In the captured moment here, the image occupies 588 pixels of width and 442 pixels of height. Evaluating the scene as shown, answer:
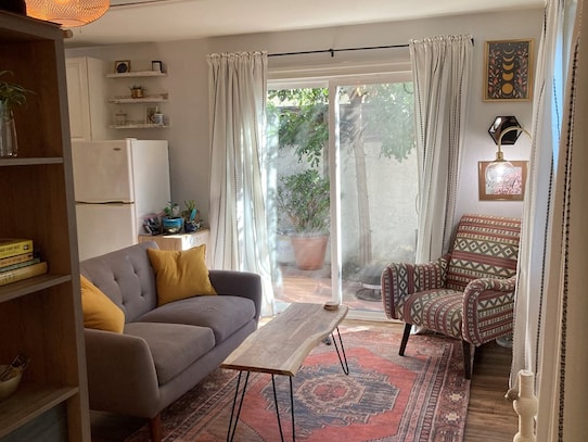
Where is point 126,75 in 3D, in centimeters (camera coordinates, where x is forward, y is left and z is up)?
(519, 149, 130)

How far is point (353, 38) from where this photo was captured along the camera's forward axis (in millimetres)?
4677

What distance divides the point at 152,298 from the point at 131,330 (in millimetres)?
637

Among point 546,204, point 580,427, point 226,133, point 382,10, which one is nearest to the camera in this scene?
point 580,427

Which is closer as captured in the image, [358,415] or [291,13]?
[358,415]

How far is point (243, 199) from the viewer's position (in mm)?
5023

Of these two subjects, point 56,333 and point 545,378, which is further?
point 56,333

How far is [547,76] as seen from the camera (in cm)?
283

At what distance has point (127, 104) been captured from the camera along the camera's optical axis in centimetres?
538

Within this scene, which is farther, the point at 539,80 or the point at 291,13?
the point at 291,13

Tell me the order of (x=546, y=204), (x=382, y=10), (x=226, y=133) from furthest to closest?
(x=226, y=133) > (x=382, y=10) > (x=546, y=204)

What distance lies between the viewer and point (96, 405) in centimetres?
288

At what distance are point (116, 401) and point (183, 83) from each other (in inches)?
125

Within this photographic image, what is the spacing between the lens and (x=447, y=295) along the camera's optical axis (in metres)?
3.96

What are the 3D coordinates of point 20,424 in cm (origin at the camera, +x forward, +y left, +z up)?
(171, 79, -59)

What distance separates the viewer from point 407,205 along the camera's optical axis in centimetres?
474

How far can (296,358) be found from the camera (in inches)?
109

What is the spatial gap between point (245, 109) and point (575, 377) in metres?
3.97

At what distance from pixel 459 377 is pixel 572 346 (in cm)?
250

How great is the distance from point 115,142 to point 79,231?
2.91 feet

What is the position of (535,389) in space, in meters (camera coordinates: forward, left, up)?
(2.68, -1.13, -0.79)

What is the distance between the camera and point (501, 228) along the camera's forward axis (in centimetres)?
413

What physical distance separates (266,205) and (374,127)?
1158 mm
